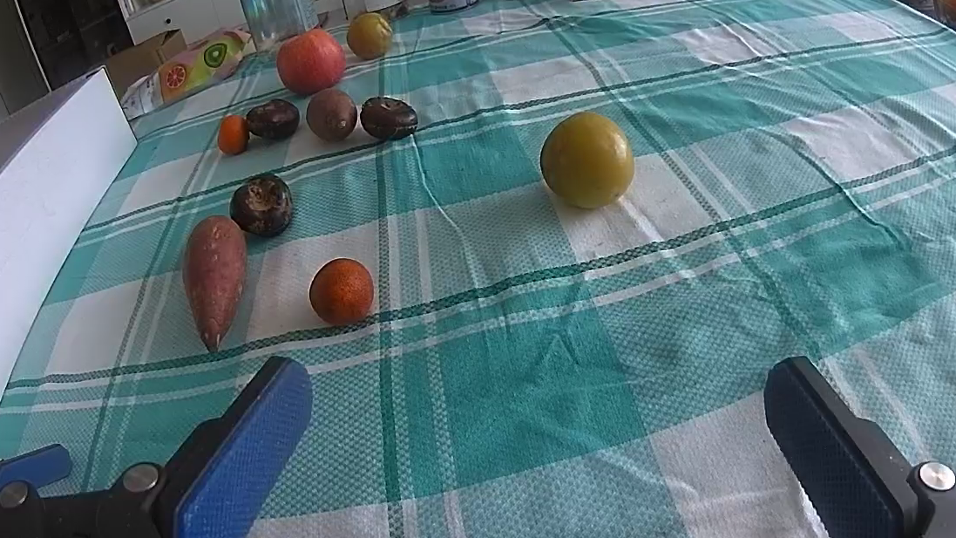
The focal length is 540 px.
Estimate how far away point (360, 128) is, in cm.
40.5
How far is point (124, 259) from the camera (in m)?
0.31
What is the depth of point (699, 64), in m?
0.42
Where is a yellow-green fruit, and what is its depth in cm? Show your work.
Pixel: (586, 161)
Edge pixels: (555, 126), (620, 198)
Apparent size = sqrt((620 - 555)^2 + (198 - 126)^2) = 97 px
Real size ≈ 5.0 cm
Distance = focal length * real size / apparent size = 540 * 5.0 / 97 = 27.8 cm
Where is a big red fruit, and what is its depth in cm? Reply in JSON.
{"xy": [309, 60], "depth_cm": 45.5}
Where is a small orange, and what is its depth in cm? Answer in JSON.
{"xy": [342, 291], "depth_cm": 23.3}
